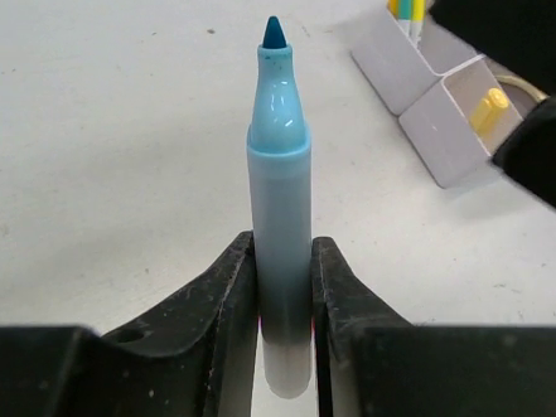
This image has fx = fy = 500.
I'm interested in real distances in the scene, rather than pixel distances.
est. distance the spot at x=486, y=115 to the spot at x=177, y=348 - 17 inches
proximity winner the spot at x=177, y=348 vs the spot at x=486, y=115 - The spot at x=177, y=348
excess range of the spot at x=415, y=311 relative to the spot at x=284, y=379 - 11 inches
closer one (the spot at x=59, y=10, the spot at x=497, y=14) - The spot at x=497, y=14
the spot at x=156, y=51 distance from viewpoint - 17 inches
